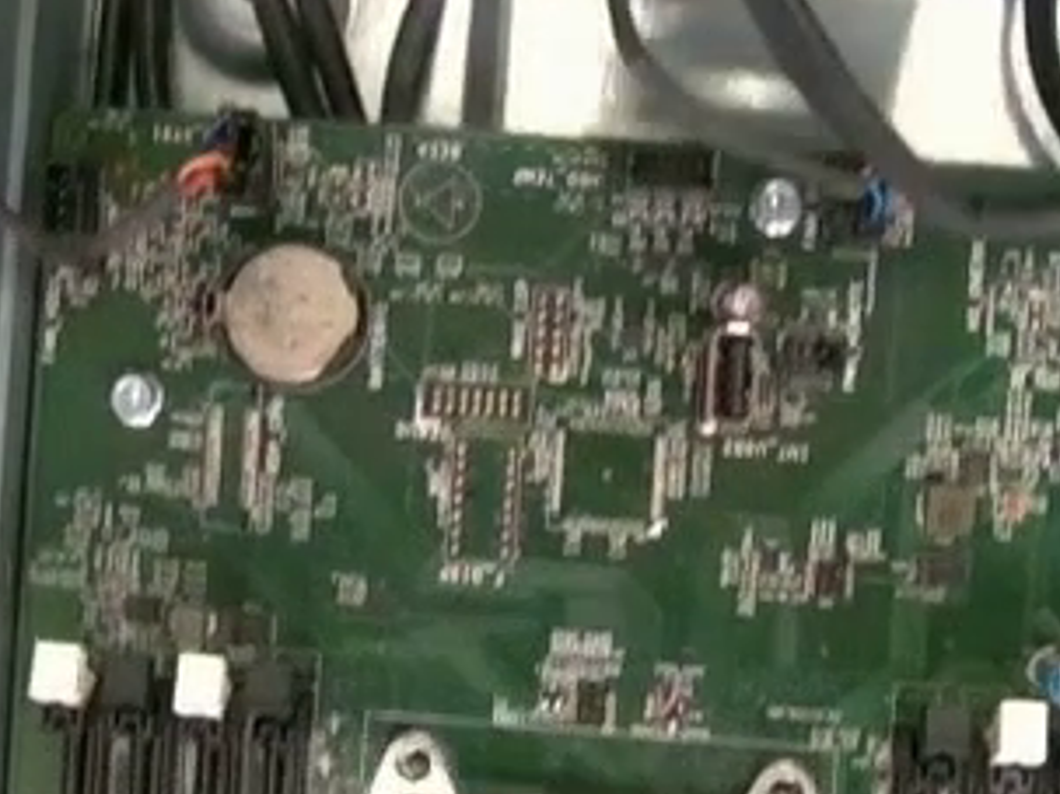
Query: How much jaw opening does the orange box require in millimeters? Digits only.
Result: not found
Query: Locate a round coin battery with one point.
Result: (292,313)
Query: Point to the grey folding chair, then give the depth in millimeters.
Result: grey folding chair not found
